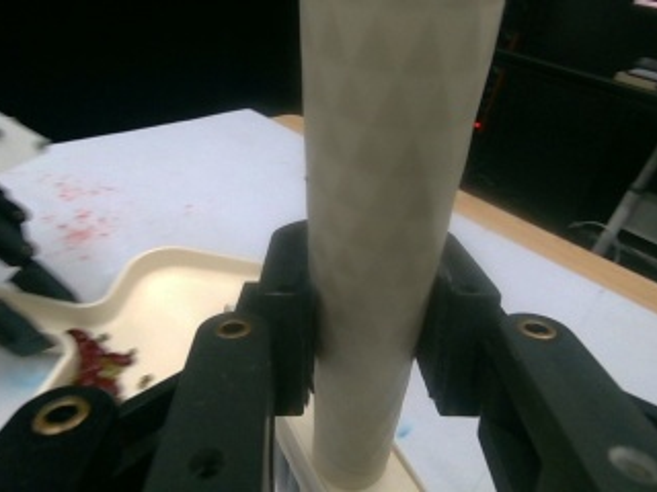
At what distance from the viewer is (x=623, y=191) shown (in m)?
1.461

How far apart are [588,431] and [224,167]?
0.484 meters

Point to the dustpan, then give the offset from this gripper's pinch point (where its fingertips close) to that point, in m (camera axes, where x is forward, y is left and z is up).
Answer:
(161,294), offset (0.208, 0.129, -0.026)

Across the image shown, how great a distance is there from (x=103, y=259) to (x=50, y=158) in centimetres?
18.9

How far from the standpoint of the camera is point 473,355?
8.1cm

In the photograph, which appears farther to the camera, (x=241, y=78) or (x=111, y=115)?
(x=241, y=78)

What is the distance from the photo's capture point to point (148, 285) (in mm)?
325

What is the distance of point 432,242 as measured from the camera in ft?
0.246

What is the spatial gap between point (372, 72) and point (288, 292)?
40mm

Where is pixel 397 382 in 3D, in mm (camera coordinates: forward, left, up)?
(96, -15, -29)

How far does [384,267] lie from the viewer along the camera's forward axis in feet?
0.245

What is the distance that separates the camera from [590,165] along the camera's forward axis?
1.544 metres

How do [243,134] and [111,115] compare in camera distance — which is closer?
[243,134]

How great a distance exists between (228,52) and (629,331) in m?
1.243

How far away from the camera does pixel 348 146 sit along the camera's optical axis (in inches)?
2.49

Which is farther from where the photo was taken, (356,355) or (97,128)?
(97,128)

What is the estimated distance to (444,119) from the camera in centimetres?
6.0

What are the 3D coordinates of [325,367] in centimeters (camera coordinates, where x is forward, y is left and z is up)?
(9.5, 0.1, -2.6)
